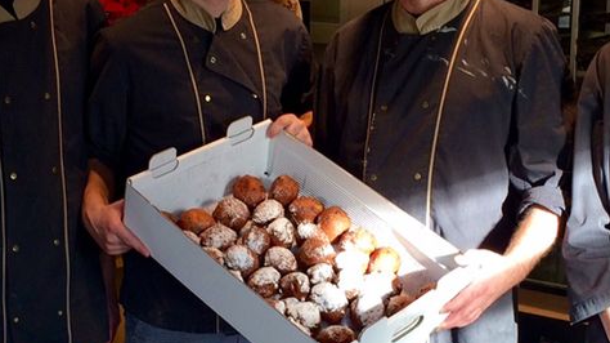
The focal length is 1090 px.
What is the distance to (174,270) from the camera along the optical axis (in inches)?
79.1

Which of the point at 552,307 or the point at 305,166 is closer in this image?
the point at 305,166

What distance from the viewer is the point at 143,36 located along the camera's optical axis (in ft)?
7.76

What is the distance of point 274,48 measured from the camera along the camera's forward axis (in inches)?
97.2

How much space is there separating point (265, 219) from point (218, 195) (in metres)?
0.18

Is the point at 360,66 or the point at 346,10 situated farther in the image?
the point at 346,10

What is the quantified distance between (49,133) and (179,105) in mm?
279

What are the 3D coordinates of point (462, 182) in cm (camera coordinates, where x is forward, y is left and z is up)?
(221, -32, -2)

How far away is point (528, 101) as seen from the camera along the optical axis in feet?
7.28

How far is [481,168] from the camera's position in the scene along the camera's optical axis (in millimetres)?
2211

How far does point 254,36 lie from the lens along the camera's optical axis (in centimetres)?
243

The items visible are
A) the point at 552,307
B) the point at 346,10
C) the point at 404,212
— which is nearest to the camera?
the point at 404,212

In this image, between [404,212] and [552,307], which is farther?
[552,307]

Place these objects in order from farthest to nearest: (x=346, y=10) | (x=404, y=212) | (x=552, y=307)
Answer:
1. (x=346, y=10)
2. (x=552, y=307)
3. (x=404, y=212)

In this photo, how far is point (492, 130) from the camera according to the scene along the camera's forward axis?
7.25 ft

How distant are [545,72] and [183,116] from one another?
0.77 m

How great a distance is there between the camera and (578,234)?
2199 mm

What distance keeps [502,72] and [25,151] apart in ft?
3.31

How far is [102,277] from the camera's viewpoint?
2483 millimetres

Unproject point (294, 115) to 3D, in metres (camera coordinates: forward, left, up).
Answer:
(2.35, 0.02, 0.12)

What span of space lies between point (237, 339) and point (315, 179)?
1.45 feet

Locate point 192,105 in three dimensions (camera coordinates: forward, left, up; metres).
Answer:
(2.36, 0.24, 0.14)

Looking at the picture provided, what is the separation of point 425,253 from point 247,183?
40 cm
